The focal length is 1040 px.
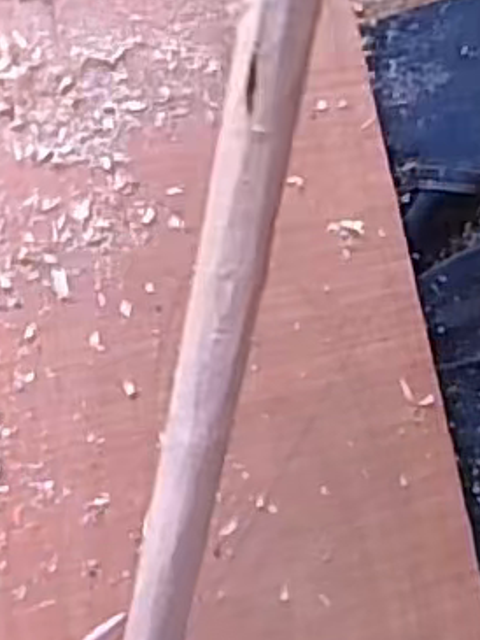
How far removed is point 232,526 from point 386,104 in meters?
0.182

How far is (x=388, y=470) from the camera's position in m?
0.408

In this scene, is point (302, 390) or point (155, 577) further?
point (302, 390)

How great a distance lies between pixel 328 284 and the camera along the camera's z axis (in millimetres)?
405

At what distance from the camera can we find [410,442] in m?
0.410

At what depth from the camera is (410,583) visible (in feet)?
1.341

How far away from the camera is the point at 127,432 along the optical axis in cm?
38.9

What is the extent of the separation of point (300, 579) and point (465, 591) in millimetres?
68

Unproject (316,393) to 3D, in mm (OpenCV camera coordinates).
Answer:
(30, 28, 404)

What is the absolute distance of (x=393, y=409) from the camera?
16.12 inches

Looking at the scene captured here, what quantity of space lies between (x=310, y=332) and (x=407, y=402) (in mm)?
48

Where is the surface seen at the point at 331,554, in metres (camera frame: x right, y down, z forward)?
(0.036, 0.090, 0.403)

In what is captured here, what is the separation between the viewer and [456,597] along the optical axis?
41.4 centimetres

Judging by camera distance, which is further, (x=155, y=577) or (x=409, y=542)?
(x=409, y=542)

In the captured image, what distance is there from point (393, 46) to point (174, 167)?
0.382ft

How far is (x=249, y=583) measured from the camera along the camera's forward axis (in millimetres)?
397

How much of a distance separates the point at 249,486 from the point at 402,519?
6.2 centimetres

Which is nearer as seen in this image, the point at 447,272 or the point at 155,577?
the point at 155,577

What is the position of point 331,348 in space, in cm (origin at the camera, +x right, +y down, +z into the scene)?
(3.6, 1.1, 40.5)

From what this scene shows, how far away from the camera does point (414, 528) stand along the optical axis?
40.9 centimetres

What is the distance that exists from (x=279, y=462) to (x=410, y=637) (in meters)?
0.088
